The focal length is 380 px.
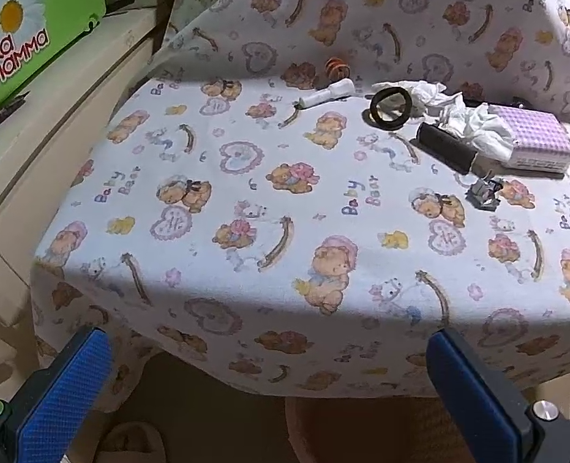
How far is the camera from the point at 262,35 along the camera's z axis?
0.978ft

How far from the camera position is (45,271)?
0.209 m

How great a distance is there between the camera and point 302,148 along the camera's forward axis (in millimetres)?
272

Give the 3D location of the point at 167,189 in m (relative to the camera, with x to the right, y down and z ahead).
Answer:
(-0.080, -0.028, 0.246)

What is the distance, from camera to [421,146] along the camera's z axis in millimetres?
276

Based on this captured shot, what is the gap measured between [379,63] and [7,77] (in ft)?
1.212

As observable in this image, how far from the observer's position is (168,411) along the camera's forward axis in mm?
531

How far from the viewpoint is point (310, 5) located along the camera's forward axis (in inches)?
10.86

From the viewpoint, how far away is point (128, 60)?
16.89 inches

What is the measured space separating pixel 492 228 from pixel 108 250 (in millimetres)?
246

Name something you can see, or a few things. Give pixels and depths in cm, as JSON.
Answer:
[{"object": "bear-print cloth", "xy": [268, 240], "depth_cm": 21.7}, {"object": "pink bin", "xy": [382, 460], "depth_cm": 47.7}, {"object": "black bar", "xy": [445, 144], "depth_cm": 26.1}, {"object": "small white tube", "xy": [327, 95], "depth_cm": 30.8}, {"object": "purple checked tissue pack", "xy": [537, 143], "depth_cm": 24.1}, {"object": "metal clip", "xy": [483, 191], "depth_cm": 24.5}]

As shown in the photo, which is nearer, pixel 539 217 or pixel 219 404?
pixel 539 217

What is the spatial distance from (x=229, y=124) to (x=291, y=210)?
0.107 metres

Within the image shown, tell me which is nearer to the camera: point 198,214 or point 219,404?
point 198,214

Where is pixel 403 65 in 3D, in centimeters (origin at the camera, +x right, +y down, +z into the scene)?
(11.1, -15.3, 31.4)

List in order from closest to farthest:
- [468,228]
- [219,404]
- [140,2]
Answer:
[468,228] → [140,2] → [219,404]

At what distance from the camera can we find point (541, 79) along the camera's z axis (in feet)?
0.960

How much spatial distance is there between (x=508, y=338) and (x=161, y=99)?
0.333m
